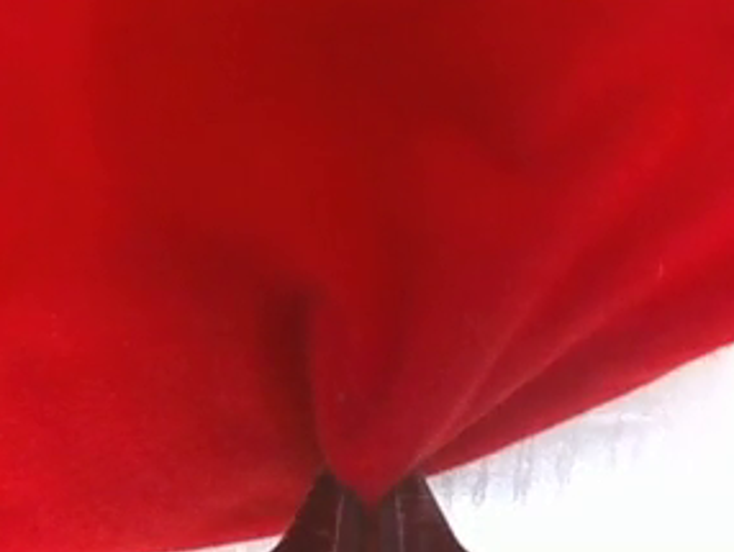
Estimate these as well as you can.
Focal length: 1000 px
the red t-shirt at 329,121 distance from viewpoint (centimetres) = 13
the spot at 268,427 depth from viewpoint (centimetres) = 14
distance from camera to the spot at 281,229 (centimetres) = 13
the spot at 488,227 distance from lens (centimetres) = 13
